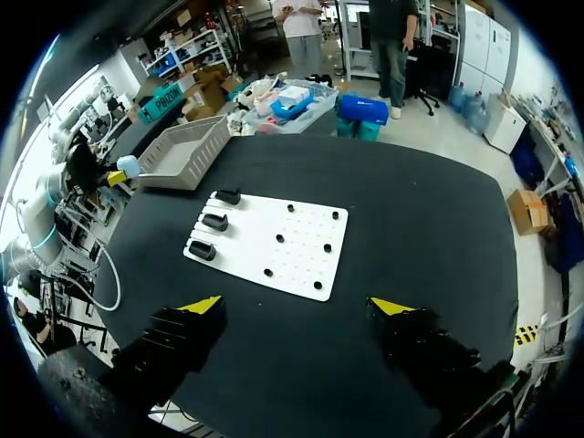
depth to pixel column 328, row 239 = 30.9 cm.
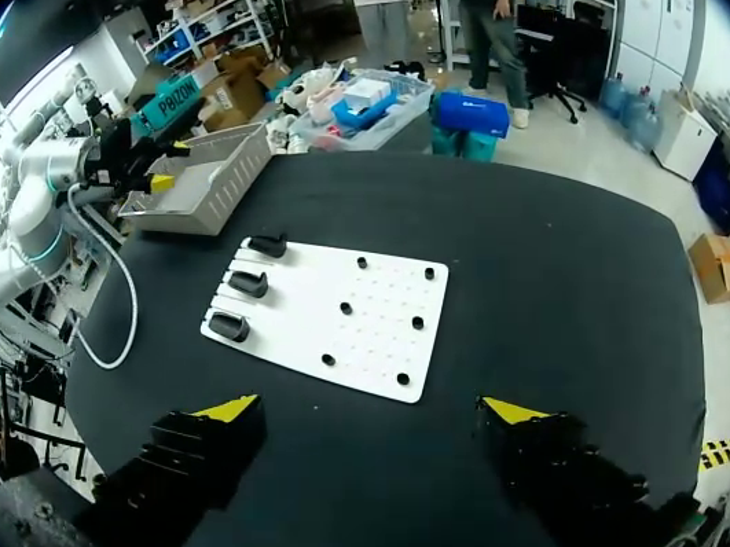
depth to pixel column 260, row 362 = 31.7 cm.
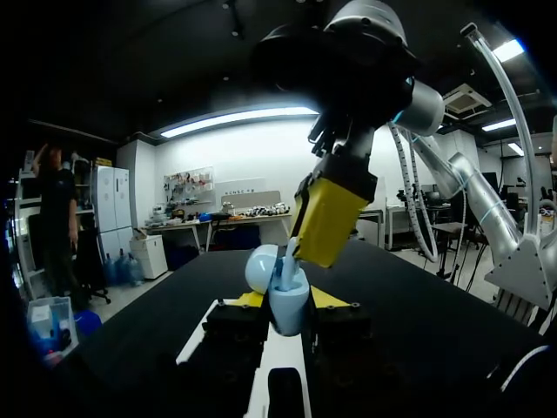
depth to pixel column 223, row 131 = 307.0 cm.
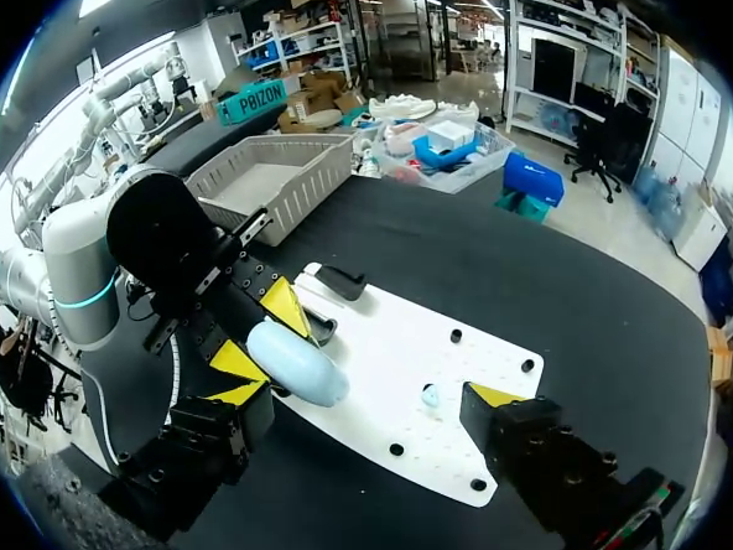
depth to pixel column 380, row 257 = 33.4 cm.
